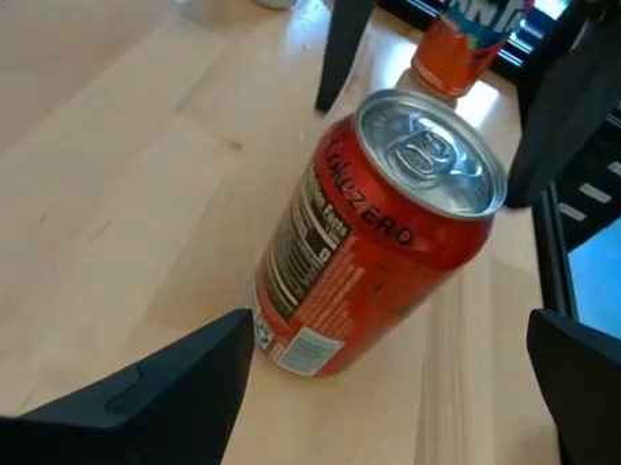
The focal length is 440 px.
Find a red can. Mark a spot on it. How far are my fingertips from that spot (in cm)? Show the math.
Where the fingertips would meet: at (388, 327), depth ≈ 11.0 cm
Red can: at (385, 225), depth ≈ 12.5 cm
Ahead = object depth - fingertip depth = 12.5 - 11.0 = 1.5 cm
Right of the fingertips ≈ 0.1 cm
Down from the fingertips ≈ -2.6 cm
Total distance = sqrt(ahead^2 + right^2 + down^2) = sqrt(1.5^2 + 0.1^2 + (-2.6)^2) = 3.0 cm
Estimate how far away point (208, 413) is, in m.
0.082
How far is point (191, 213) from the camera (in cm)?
23.5
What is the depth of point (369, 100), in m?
0.138
